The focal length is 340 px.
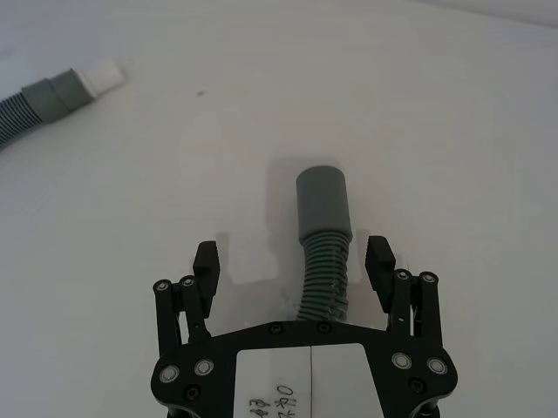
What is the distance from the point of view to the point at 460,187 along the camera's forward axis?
0.671 feet

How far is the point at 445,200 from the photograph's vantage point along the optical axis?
0.665 feet

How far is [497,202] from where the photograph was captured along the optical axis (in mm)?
197

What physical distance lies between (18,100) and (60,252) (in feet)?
0.403

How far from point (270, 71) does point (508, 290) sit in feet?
0.706

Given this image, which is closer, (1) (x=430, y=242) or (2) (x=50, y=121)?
(1) (x=430, y=242)

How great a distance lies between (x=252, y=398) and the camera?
3.79 inches

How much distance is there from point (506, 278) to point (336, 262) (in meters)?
0.095

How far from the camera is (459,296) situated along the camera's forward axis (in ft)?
0.593

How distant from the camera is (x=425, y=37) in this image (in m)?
0.258

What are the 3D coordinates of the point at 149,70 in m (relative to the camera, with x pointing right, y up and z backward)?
(-0.109, 0.118, -0.289)

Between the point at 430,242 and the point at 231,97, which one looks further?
the point at 231,97

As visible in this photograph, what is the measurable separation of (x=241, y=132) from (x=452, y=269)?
161mm

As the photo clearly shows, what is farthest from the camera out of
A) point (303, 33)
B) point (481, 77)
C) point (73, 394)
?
point (303, 33)

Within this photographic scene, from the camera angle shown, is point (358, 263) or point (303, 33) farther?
point (303, 33)

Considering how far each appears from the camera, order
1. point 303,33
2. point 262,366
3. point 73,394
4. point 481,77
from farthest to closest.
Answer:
point 303,33 → point 481,77 → point 73,394 → point 262,366

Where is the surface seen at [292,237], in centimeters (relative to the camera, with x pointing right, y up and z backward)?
(0.9, -1.7, -20.8)

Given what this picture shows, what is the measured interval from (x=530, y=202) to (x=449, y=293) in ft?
0.241

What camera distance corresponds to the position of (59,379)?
19.4cm

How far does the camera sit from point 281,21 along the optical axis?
0.963 feet

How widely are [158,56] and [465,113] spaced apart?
24.8 centimetres

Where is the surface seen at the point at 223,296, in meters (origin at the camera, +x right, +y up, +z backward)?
(-0.032, -0.051, -0.200)

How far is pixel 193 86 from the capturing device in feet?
0.891
